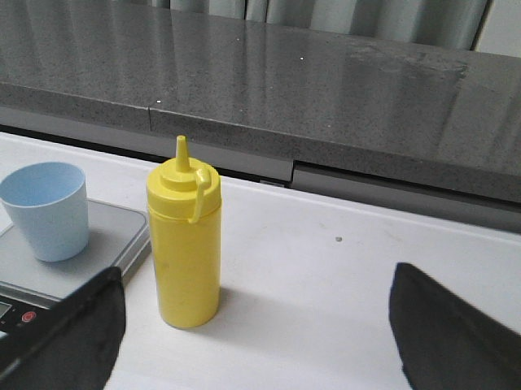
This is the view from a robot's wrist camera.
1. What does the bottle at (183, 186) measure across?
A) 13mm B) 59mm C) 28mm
B) 59mm
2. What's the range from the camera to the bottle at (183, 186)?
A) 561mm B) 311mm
B) 311mm
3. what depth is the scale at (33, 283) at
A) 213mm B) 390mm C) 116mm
B) 390mm
